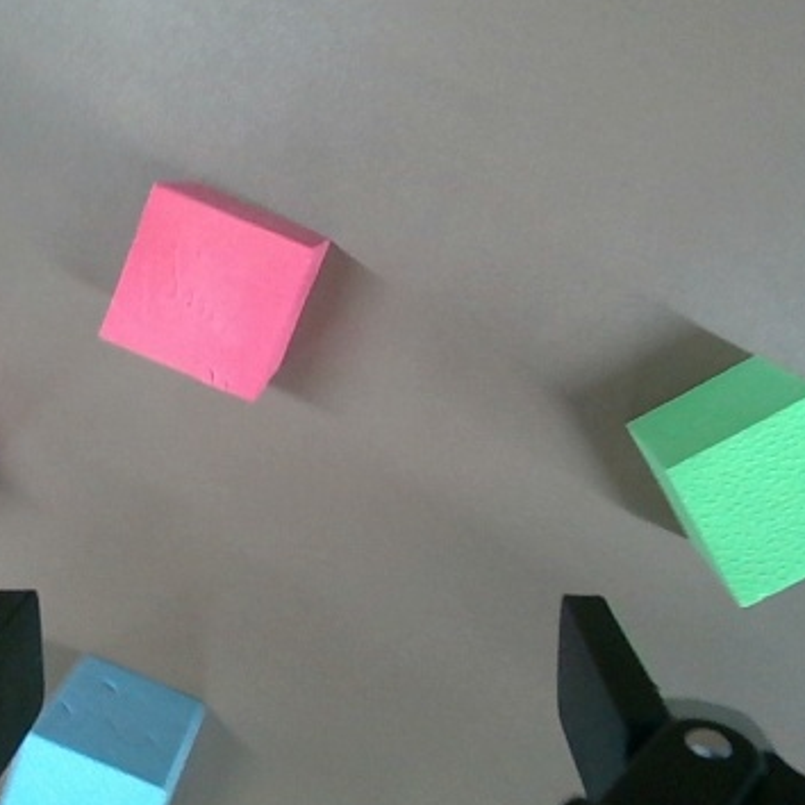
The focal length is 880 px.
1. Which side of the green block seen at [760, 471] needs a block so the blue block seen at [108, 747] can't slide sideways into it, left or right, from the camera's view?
left
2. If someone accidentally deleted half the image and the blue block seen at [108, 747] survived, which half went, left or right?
right
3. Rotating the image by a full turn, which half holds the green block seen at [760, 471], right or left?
right
